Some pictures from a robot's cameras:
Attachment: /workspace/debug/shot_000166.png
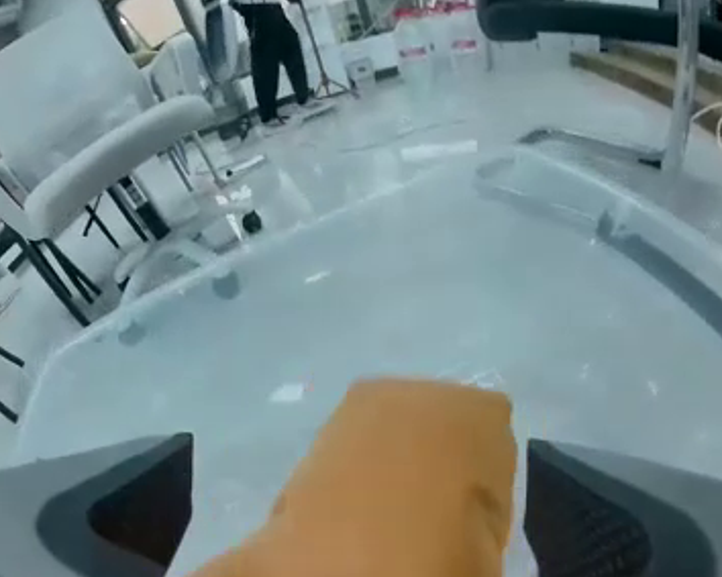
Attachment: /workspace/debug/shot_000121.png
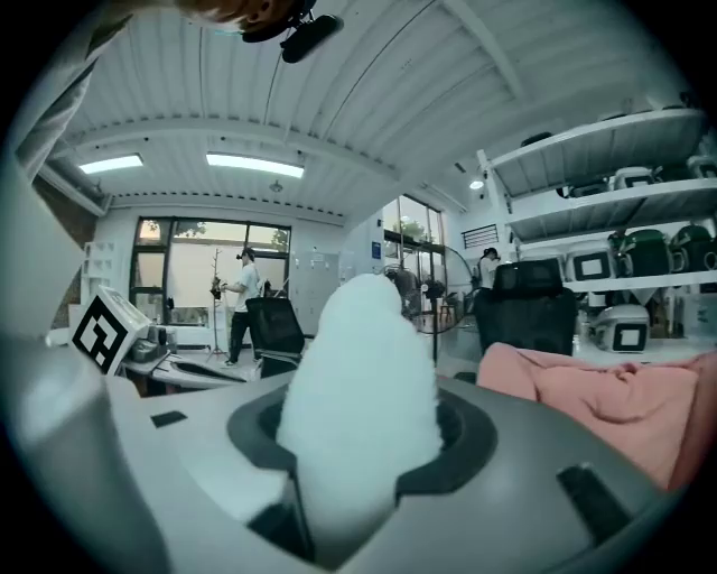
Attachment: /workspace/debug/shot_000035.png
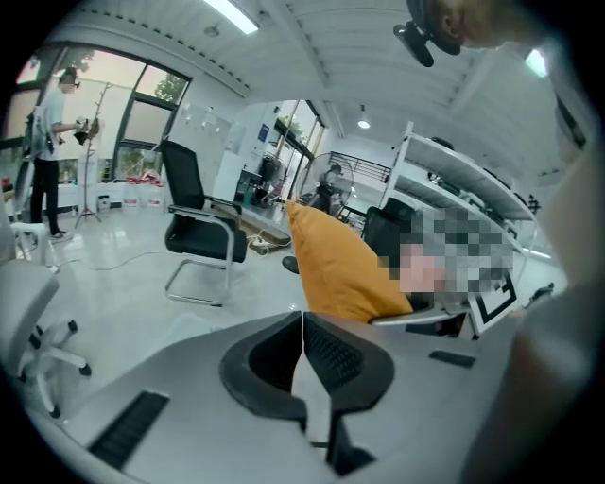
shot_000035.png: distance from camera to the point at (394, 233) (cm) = 110.0
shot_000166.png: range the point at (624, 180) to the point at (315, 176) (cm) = 107.1
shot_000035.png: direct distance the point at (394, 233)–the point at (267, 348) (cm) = 132.1
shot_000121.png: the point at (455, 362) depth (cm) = 169.9
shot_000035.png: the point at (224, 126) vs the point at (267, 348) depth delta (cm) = 206.2
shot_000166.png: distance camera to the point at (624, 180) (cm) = 72.1
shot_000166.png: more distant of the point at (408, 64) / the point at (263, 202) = point at (408, 64)
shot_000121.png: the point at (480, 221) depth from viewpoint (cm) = 635.8
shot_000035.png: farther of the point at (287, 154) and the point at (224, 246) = point at (287, 154)
